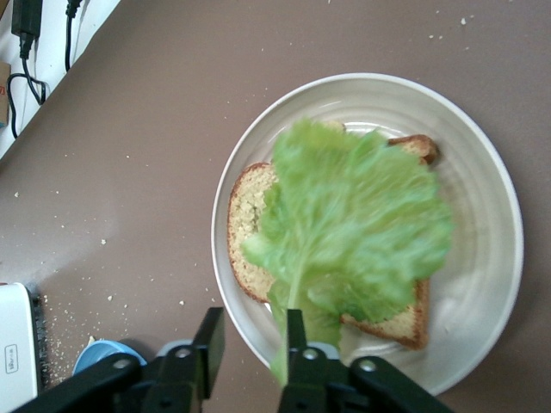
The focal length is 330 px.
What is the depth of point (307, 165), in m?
0.17
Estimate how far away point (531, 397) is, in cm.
16.7
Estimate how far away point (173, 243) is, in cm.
34.3
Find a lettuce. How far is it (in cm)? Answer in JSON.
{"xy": [356, 225], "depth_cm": 16.1}
